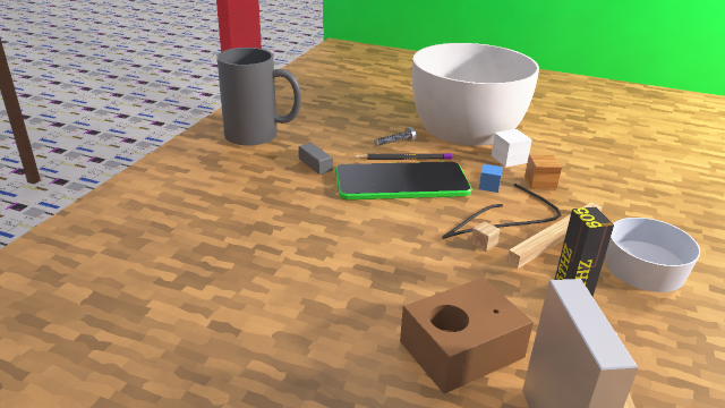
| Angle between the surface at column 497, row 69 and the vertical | 6 degrees |
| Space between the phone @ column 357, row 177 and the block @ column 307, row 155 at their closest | 0.4 centimeters |
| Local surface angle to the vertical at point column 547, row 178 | 0 degrees |
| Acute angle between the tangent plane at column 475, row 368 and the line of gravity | 0 degrees |
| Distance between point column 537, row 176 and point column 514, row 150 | 6.2 centimeters |
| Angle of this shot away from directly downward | 58 degrees |
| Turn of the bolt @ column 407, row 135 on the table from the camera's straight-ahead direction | 56 degrees |
